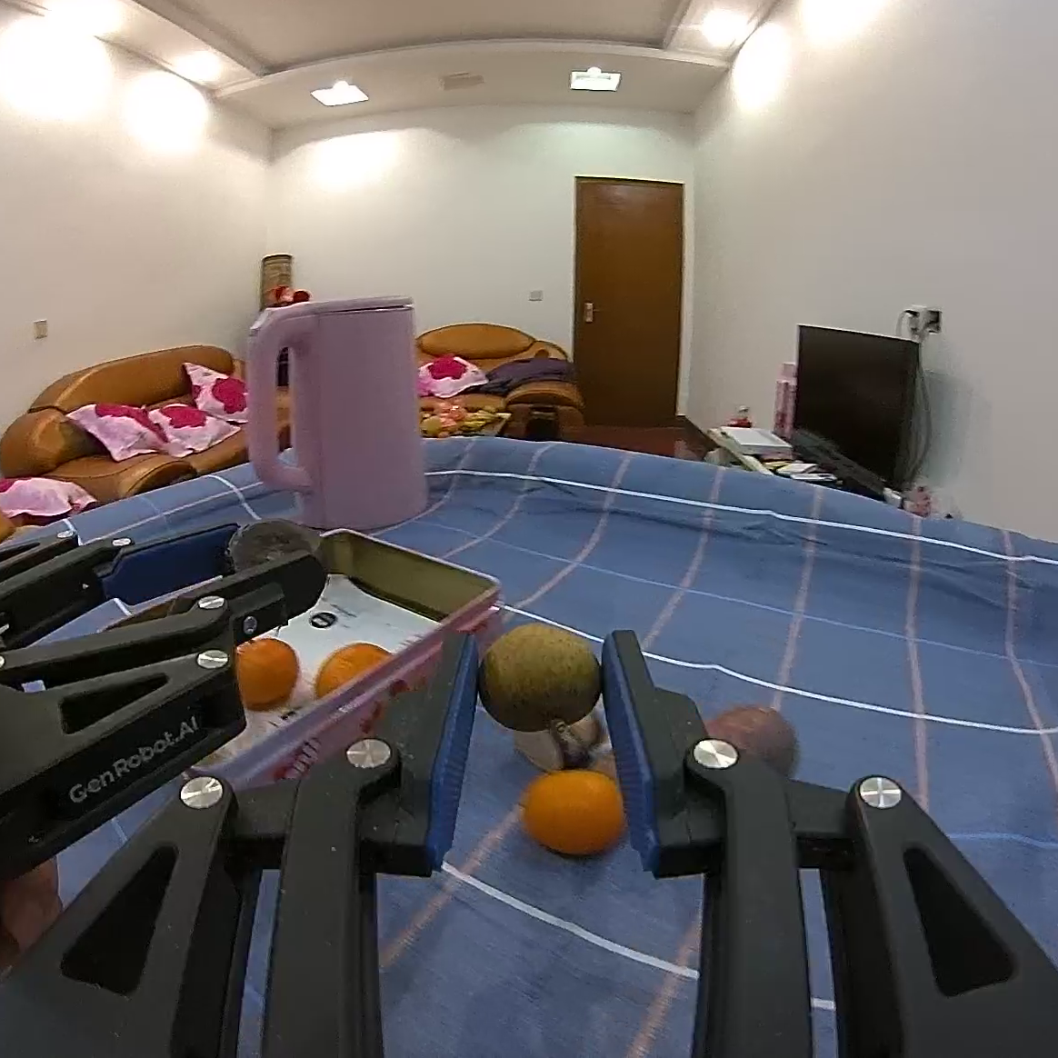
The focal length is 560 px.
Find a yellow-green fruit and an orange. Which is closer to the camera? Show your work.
Yellow-green fruit: at (540, 673), depth: about 11.1 cm
Orange: at (571, 809), depth: about 18.3 cm
Depths: 11.1 < 18.3
Closer to the camera: yellow-green fruit
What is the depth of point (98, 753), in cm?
6.8
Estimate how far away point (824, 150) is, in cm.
181.8
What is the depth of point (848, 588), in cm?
37.0
